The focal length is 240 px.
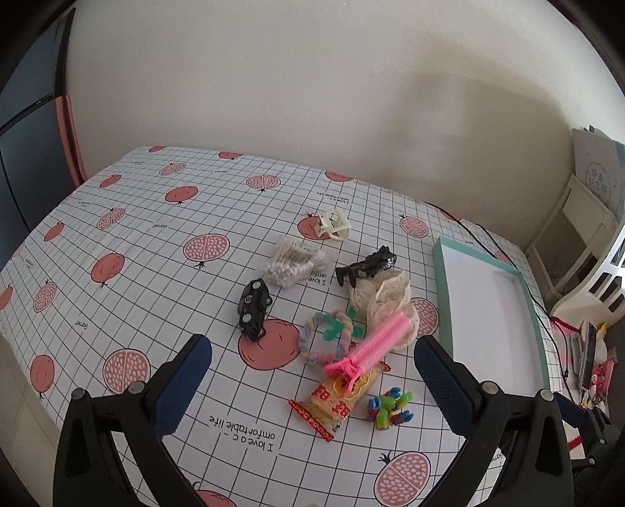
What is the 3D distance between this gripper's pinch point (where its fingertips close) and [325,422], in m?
0.12

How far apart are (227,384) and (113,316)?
7.25 inches

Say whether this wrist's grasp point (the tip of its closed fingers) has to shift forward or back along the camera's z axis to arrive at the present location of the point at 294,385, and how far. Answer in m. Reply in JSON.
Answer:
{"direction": "forward", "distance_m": 0.095}

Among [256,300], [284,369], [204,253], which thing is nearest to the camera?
[284,369]

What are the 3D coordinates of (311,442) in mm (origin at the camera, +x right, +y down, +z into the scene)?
(0, 168, 187)

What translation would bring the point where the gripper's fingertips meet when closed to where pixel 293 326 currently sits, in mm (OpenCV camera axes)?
(-21, 32, 142)

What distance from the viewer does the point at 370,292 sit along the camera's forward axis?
28.2cm

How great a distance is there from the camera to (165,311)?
25.5cm

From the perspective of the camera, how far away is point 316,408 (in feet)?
0.63

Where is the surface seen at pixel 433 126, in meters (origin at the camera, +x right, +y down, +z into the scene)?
(0.291, -0.339, 0.446)

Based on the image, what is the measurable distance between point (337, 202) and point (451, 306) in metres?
0.29

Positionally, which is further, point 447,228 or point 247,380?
point 447,228

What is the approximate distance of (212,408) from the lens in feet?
0.64

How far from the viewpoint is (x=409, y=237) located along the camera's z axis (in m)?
0.42

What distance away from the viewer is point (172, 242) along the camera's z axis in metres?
0.33

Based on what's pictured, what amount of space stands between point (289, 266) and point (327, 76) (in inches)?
18.87

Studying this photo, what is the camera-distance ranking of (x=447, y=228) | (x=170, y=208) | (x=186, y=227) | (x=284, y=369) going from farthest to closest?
(x=447, y=228) > (x=170, y=208) > (x=186, y=227) > (x=284, y=369)

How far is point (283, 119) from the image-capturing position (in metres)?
0.54

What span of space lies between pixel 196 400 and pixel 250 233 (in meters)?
0.25

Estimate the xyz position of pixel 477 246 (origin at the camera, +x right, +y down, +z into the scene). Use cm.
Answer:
(37.0, -4.9, 44.4)

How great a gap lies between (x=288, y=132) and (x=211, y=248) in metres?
0.41

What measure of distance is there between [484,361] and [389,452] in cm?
19.2

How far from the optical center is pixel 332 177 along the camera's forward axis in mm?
525

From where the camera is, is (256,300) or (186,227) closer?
(256,300)

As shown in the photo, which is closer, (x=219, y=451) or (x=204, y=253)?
(x=219, y=451)

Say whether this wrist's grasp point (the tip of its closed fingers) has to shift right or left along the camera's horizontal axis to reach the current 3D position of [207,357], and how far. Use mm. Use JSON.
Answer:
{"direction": "left", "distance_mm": 49}

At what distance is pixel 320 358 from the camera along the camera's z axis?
0.742ft
